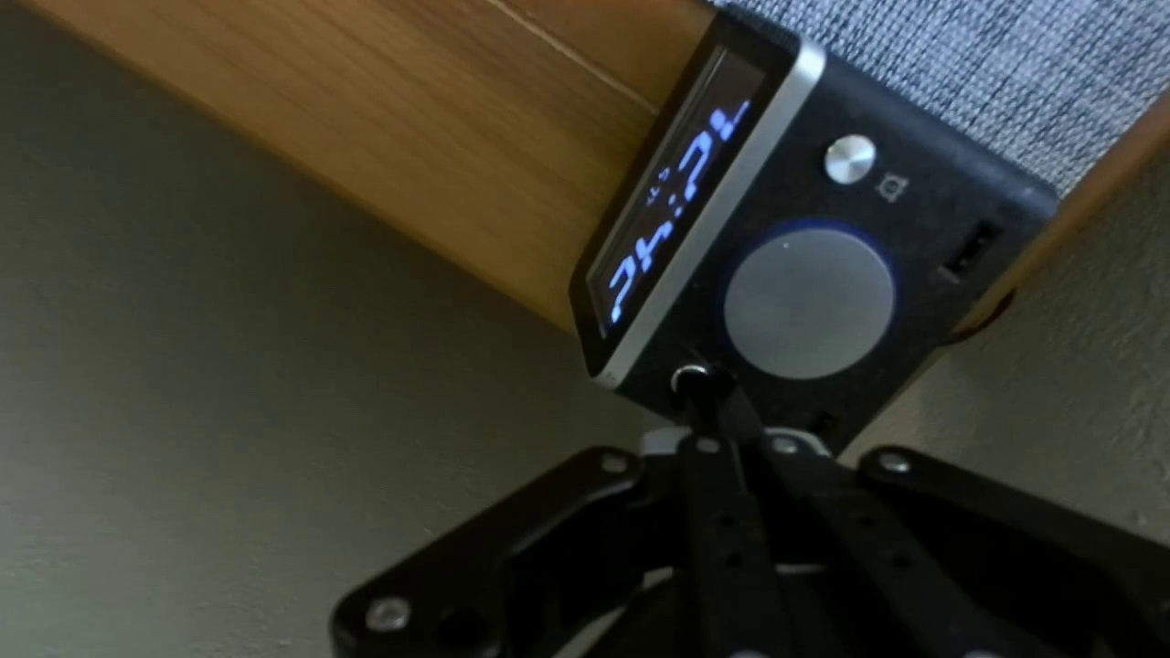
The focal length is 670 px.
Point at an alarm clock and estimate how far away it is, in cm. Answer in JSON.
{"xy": [786, 251], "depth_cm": 15.5}
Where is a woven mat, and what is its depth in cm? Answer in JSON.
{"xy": [960, 74], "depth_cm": 19.6}
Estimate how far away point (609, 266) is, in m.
0.207
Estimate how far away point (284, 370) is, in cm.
46.6
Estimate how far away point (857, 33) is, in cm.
19.4
